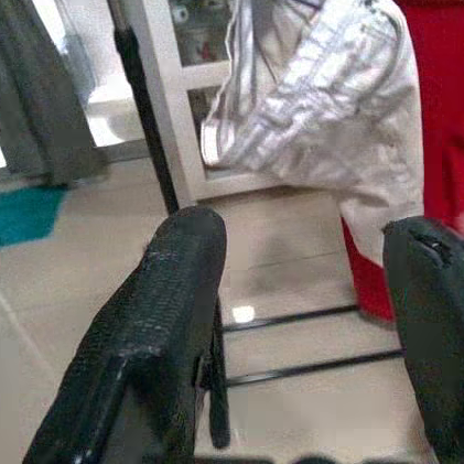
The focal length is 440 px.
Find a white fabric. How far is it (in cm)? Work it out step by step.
Pixel: (315, 108)
Edges: (216, 99), (419, 99)
Size in pixels = 419 - 216 = 203 px
Physical size ≈ 22.6 cm
Depth = focal length × physical size / size in pixels = 440 × 22.6 / 203 = 49.0 cm
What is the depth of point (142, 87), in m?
0.55
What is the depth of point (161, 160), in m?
0.60
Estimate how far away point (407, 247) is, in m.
0.09
